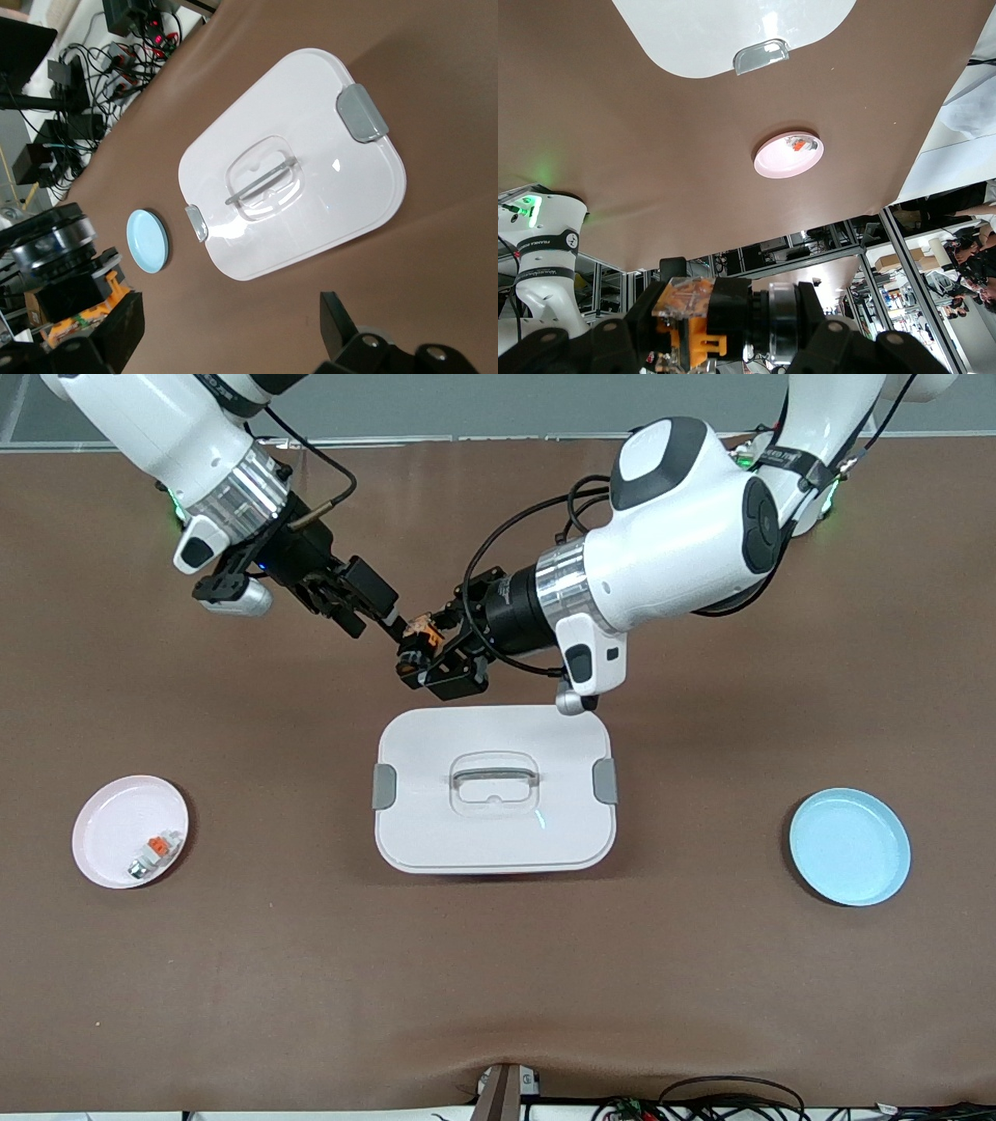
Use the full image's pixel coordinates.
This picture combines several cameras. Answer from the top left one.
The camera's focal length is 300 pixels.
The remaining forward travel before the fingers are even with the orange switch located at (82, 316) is 89 millimetres.
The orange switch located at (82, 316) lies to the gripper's left.
